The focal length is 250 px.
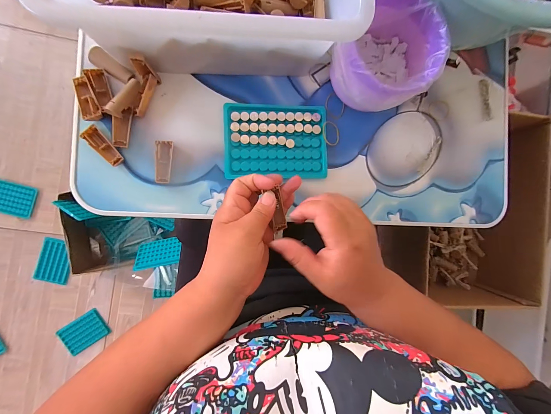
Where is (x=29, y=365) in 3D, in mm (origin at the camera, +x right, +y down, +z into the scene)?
(-754, 486, 751)

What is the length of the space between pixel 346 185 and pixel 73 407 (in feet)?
1.17

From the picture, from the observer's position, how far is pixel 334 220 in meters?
0.21

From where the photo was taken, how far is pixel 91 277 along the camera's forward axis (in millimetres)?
773

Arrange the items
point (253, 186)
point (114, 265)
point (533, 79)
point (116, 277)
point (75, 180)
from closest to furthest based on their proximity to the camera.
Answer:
point (253, 186), point (75, 180), point (114, 265), point (116, 277), point (533, 79)

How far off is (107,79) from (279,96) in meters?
0.21

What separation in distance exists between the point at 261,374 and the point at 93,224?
76.7 cm

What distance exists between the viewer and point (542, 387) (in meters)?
0.25

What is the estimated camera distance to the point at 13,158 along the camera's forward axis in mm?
741

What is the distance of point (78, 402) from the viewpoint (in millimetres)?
206

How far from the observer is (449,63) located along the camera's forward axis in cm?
35.5

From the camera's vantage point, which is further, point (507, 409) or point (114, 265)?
point (114, 265)

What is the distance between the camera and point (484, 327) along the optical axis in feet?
2.20

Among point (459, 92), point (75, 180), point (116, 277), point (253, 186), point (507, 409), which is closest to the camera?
point (507, 409)

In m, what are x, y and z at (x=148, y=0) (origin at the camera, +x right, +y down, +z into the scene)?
(-0.141, -0.228, 0.271)

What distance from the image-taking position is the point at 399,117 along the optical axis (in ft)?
1.14

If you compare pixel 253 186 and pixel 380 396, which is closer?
pixel 380 396

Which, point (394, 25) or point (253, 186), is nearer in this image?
point (253, 186)

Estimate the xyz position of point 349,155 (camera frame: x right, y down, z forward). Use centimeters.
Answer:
(10.1, -7.1, 33.5)

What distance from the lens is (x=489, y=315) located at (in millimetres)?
664

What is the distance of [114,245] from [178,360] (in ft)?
2.13

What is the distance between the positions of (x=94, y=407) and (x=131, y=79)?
1.072ft

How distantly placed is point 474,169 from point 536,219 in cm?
30.4
